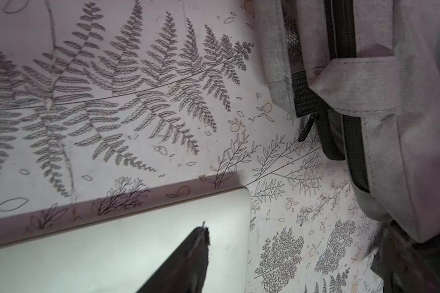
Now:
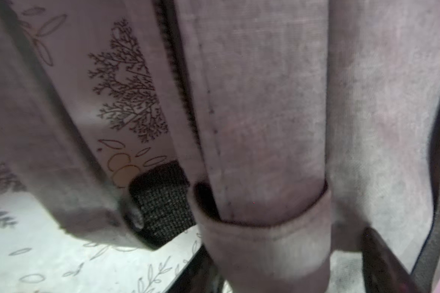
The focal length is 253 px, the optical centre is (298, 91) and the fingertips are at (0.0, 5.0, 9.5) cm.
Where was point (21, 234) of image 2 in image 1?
[240, 90]
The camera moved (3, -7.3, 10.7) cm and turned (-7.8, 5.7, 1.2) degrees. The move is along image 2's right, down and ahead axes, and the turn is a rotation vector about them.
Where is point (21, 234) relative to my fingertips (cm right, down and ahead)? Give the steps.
Match in image 1: (240, 90)
Lens distortion: small
Without the rotation = (240, 90) rotated by (7.8, -5.7, -1.2) degrees = (212, 56)
Parallax in x = 212 - 21 = 191 px
Pixels from centre = 212 - 298 = -86 px
Depth = (focal length * move right - pixels from centre * move ahead) / parallax = (253 * 3 - (-86) * 10.7) / 191 = (759 - (-920.2)) / 191 = 1679.2 / 191 = 8.8 cm
Right of the camera ≈ -9.7 cm
Down from the camera ≈ 4.7 cm
Offset = (right, down, depth) - fingertips = (-9.7, 4.7, 8.8) - (0.0, 5.0, 9.5) = (-9.7, -0.3, -0.7) cm
Would the fingertips close on that exact spot? no
